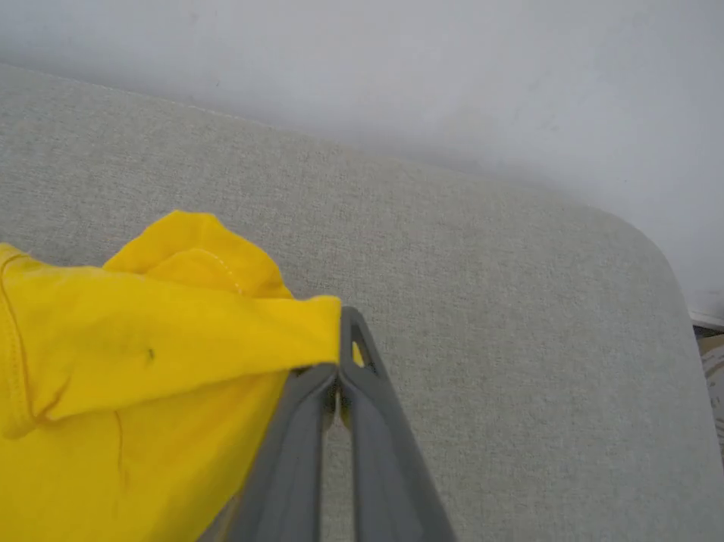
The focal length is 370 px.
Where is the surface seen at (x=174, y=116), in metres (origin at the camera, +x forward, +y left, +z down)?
(0.254, 0.133, -0.110)

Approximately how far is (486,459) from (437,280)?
0.353 feet

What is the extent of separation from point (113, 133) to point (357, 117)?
0.674 ft

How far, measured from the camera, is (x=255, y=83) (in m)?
0.327

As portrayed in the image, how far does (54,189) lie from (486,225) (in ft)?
0.934

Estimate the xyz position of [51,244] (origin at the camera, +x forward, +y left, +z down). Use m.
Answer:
(0.185, 0.166, -0.014)

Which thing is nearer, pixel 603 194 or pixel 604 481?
pixel 604 481

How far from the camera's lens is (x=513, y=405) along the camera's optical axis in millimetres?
230

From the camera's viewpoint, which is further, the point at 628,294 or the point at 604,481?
the point at 628,294

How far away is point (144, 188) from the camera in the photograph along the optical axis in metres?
0.217

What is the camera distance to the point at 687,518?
245 mm

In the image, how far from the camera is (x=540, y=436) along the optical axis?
0.750 feet

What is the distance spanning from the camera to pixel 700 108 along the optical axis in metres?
0.298

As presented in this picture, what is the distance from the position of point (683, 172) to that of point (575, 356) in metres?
0.243

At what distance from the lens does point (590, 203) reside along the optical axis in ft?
1.390

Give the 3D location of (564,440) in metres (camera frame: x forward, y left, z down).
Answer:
(0.233, -0.122, 0.103)

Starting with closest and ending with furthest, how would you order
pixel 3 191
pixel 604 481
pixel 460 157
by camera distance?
pixel 3 191 < pixel 604 481 < pixel 460 157

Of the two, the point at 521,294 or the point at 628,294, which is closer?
the point at 521,294

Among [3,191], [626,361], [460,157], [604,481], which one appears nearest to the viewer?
[3,191]

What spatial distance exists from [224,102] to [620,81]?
33.3cm

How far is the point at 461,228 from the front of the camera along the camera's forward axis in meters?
0.280

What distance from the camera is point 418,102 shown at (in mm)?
328

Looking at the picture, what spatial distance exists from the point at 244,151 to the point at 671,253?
21.19 inches
